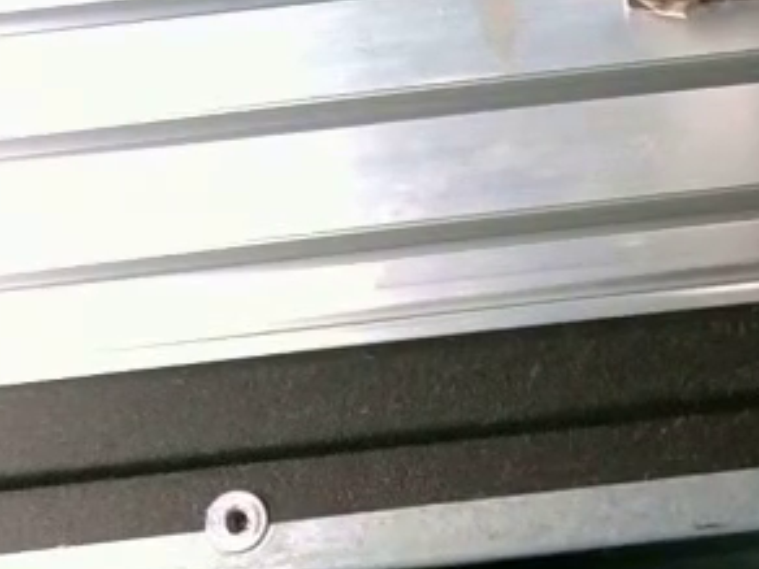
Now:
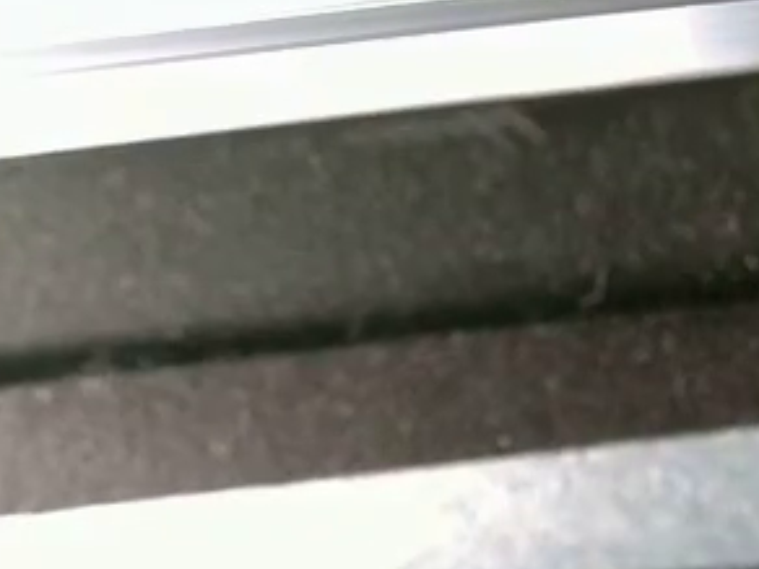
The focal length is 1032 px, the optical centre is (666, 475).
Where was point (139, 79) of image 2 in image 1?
[401, 132]
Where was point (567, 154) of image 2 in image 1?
out of view
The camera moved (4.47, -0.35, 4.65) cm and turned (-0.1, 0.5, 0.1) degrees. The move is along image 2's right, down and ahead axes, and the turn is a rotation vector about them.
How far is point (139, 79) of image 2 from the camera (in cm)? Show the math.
In image 1: (401, 132)
Lens distortion: too large to triangulate
Estimated depth ≈ 22.9 cm
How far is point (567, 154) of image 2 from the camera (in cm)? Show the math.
In image 1: out of view, so can't triangulate
Estimated depth ≈ 3.7 cm
